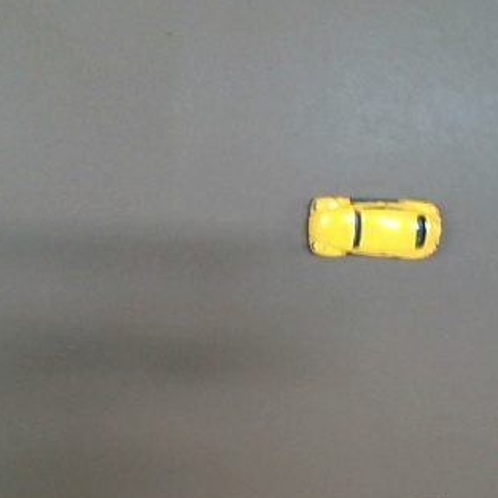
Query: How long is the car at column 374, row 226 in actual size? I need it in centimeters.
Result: 10.5 centimetres
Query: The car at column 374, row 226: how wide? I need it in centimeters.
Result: 4.3 centimetres
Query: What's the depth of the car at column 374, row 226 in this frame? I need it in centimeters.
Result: 46.5 centimetres
